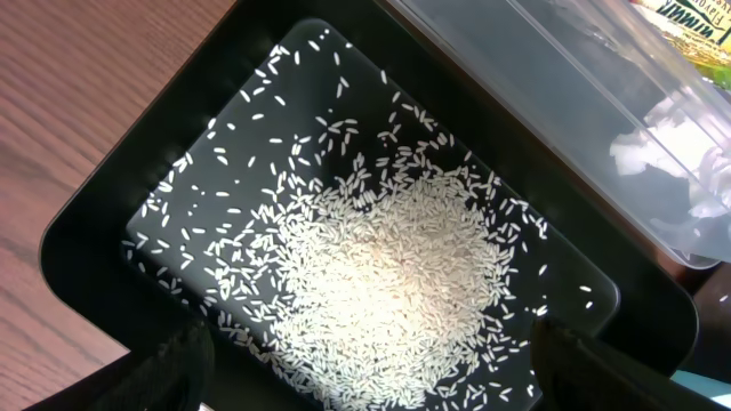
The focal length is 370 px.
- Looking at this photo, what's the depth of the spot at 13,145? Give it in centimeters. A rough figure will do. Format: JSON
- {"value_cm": 19}
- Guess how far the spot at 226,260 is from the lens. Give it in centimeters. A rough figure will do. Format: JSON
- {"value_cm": 20}
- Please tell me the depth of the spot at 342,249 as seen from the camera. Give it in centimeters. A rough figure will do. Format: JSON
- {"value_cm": 20}
